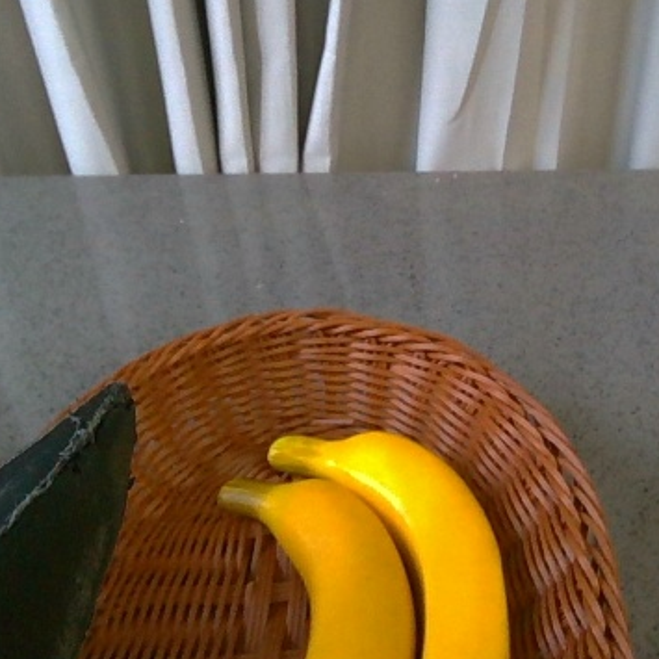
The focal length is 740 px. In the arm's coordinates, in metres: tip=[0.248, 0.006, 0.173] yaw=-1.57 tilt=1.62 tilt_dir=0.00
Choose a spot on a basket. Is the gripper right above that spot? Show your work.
Basket: at (201, 600)
Going straight down, the gripper lands: below the image
Error right in the image ≈ -0.092 m
Error up in the image ≈ 0.130 m
Image right, in the arm's axes = (cos(yaw), sin(yaw)) = (cos(-1.57), sin(-1.57)) = (0.001, -1.000)
Image up, in the arm's axes = (-sin(yaw), cos(yaw)) = (1.000, 0.001)
Move = error right × image right + error up × image up = -0.092 × (0.001, -1.000) + 0.130 × (1.000, 0.001) = (0.130, 0.092) m
Target = tip + move = (0.248, 0.006) + (0.130, 0.092) = (0.378, 0.098) m
Length of the move = √(0.130² + 0.092²) = 0.159 m
Lined up (within 0.02 m)? 0.159 ≥ 0.02, so no
